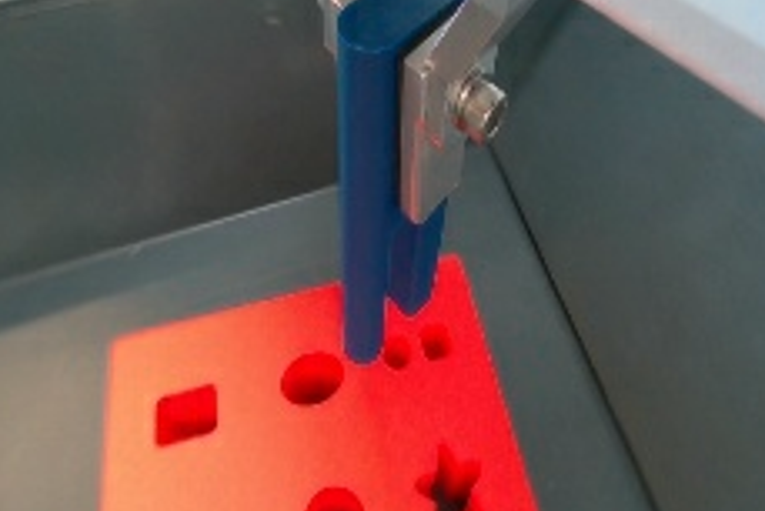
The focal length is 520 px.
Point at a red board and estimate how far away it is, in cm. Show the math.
Position in the image: (238, 435)
Edges: (105, 472), (522, 472)
Size in the image = 522 - 105 = 417 px
Physical size ≈ 23.2 cm
Depth = focal length * physical size / size in the image = 520 * 23.2 / 417 = 28.9 cm
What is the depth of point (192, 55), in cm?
36.6
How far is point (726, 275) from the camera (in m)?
0.317
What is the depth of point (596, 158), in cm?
39.2
